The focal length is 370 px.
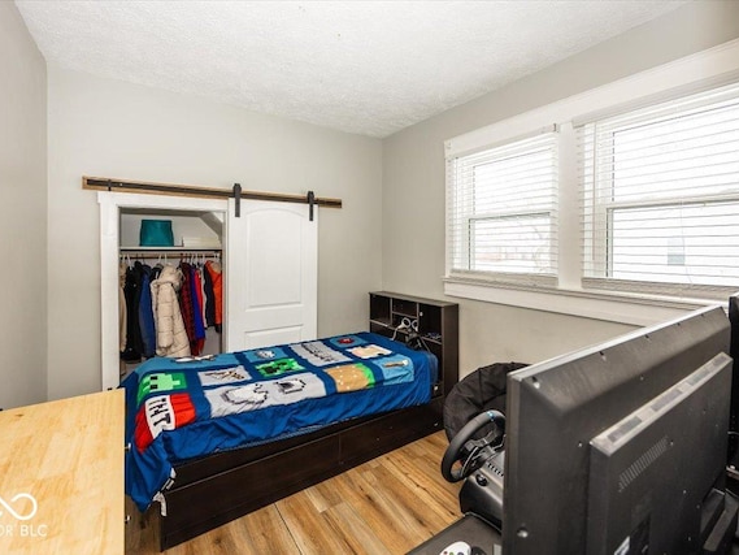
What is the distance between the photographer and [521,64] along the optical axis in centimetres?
240

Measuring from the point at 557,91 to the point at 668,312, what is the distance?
1.48m

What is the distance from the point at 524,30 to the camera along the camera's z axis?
2.03 m

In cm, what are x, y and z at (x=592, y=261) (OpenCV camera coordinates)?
(135, -9, 226)

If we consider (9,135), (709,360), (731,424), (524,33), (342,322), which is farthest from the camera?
(342,322)

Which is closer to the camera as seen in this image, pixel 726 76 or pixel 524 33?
pixel 726 76

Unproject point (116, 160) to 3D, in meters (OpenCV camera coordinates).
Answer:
(-1.82, -0.84, 2.59)

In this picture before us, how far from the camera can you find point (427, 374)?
277 cm

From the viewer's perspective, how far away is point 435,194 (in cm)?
332

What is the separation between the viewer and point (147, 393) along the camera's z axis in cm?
202

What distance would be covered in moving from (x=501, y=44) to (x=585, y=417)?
2.36 meters

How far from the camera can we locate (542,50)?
2.23 meters

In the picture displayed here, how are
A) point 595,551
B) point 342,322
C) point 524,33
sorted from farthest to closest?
point 342,322 > point 524,33 > point 595,551

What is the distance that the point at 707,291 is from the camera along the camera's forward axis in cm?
183

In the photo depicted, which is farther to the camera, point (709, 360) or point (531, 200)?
point (531, 200)

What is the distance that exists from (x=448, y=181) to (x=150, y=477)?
2.85 meters

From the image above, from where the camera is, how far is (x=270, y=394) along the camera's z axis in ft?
6.93

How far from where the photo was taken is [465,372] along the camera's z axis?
3074mm

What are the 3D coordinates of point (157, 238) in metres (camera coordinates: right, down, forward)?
(-1.81, -0.33, 3.10)

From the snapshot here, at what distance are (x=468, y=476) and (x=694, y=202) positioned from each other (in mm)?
1752

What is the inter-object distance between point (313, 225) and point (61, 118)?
76.7 inches

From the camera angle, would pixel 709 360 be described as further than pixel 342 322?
No

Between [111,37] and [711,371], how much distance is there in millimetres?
2925
